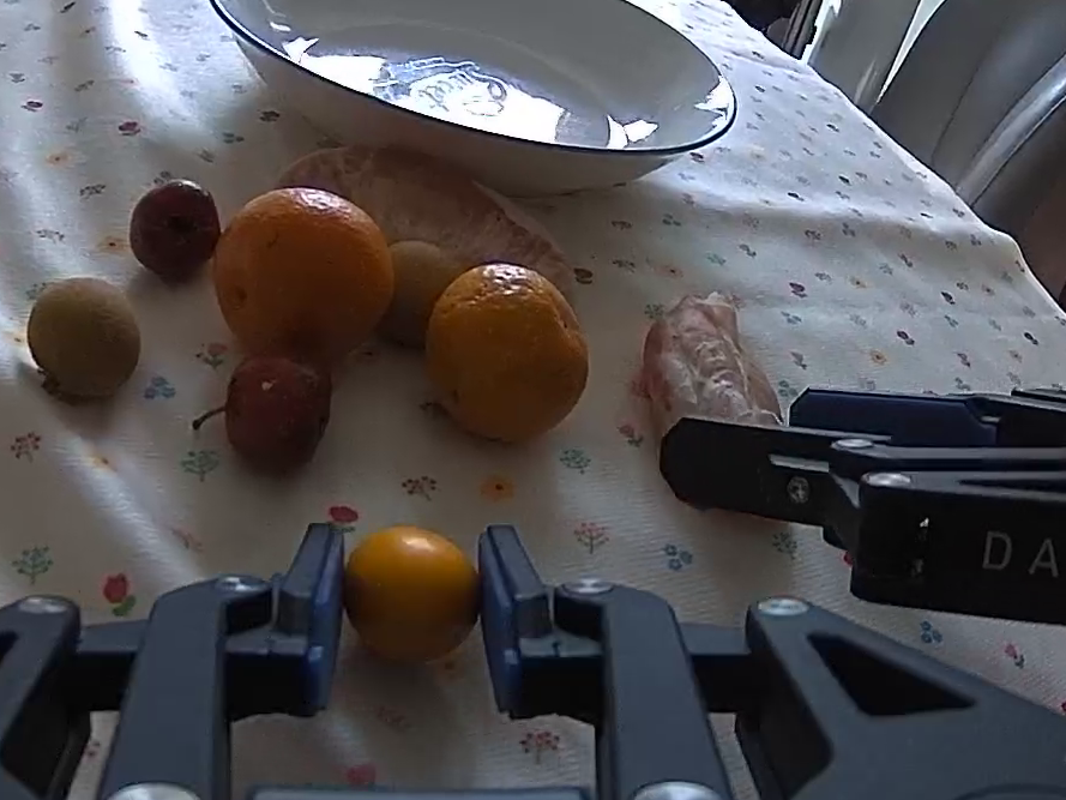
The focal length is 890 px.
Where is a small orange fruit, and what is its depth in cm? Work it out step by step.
Pixel: (302, 268)
Edge pixels: (212, 261), (393, 288)
Apparent size = sqrt((393 - 212)^2 + (288 - 261)^2) = 183 px
Physical size ≈ 4.2 cm
Depth = focal length * physical size / apparent size = 890 * 4.2 / 183 = 20.4 cm
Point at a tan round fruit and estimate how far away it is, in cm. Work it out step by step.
Pixel: (82, 332)
Edge pixels: (83, 278), (83, 400)
Apparent size = 400 - 278 = 122 px
Physical size ≈ 2.7 cm
Depth = focal length * physical size / apparent size = 890 * 2.7 / 122 = 19.7 cm
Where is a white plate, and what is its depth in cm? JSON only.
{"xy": [495, 62], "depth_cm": 38.1}
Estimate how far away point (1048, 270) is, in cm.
112.1
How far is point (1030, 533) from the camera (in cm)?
10.5
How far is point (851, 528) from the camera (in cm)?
12.9
